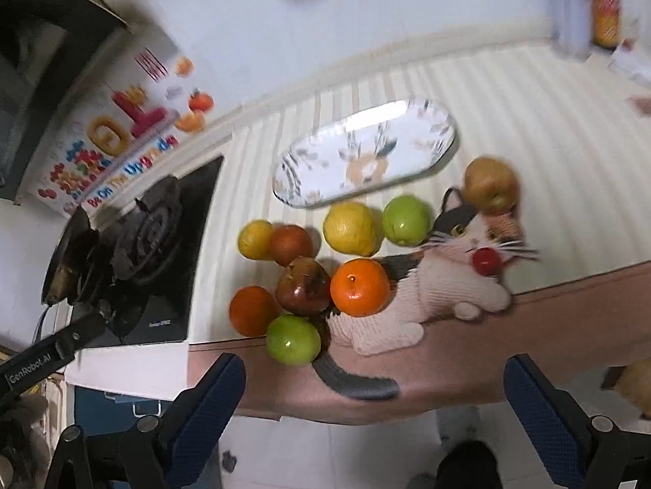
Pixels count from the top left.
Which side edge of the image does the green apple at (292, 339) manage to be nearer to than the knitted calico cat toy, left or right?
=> Left.
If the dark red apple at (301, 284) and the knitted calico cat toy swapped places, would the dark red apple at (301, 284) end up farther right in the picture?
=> Yes.
